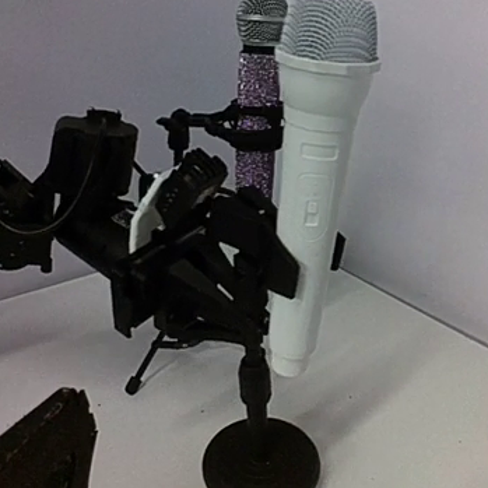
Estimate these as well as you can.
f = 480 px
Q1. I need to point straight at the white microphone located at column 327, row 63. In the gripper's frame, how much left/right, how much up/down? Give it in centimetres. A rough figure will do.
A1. Right: 2 cm, up: 4 cm.

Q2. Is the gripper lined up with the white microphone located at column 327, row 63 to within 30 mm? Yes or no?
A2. No.

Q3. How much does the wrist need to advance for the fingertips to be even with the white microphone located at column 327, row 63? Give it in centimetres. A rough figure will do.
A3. Around 15 cm.

